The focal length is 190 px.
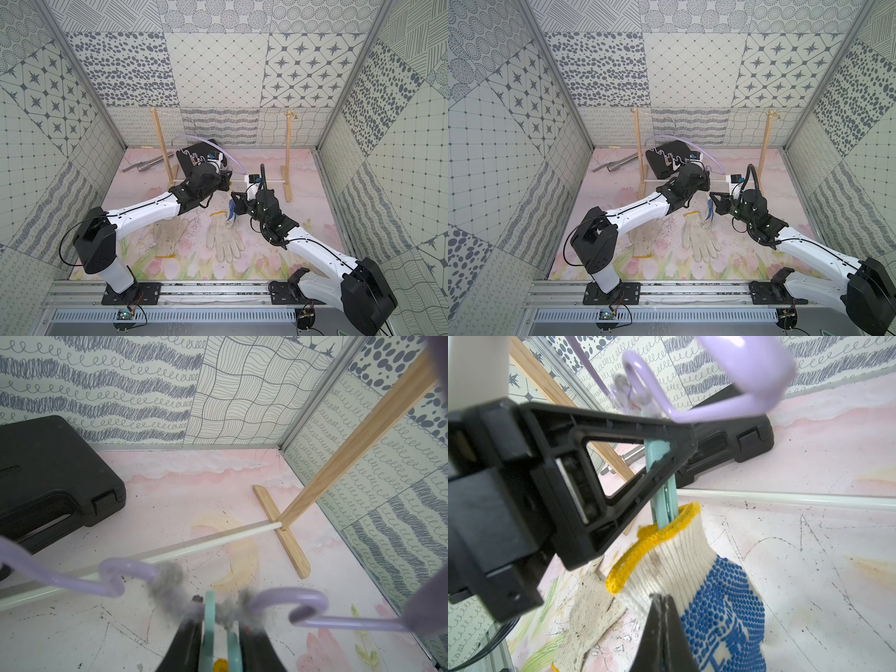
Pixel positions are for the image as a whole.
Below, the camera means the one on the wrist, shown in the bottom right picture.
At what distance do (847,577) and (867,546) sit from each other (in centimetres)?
4.2

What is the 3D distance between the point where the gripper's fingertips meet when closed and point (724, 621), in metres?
0.037

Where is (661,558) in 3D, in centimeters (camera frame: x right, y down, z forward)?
(-0.6, 2.5, 9.4)

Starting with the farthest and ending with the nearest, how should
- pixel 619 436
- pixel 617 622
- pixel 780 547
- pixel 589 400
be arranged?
pixel 589 400
pixel 617 622
pixel 780 547
pixel 619 436

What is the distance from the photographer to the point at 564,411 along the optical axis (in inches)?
2.86

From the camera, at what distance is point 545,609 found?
0.453 metres

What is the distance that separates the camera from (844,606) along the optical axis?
0.210 metres

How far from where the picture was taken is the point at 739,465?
38.3 centimetres

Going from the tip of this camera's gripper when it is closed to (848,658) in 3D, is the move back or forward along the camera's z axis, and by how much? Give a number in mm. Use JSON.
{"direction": "forward", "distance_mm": 95}

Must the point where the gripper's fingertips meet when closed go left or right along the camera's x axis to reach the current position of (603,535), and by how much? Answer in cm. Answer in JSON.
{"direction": "left", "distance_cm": 2.7}

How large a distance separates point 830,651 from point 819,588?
0.055 meters

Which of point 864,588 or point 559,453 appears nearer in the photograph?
point 559,453

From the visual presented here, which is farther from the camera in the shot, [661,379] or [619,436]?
[661,379]

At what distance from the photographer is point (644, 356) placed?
49.6 cm

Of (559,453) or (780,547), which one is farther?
(780,547)

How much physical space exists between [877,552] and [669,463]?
0.858 feet

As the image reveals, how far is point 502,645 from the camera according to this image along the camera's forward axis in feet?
1.527

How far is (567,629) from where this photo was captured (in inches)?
15.18

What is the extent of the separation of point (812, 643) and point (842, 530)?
0.127 metres

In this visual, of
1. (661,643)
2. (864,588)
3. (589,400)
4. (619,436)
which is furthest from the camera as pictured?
(589,400)

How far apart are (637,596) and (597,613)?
331mm

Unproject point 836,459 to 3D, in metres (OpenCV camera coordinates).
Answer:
(0.242, -0.061, 0.294)

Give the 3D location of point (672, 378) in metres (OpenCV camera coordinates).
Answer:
(0.000, -0.325, 0.515)

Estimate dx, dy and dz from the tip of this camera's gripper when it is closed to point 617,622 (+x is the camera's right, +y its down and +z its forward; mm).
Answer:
(-95, 150, 240)

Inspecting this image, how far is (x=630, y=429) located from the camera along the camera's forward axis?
0.091m

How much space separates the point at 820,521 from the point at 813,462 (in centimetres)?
9.8

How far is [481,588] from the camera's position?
0.053 m
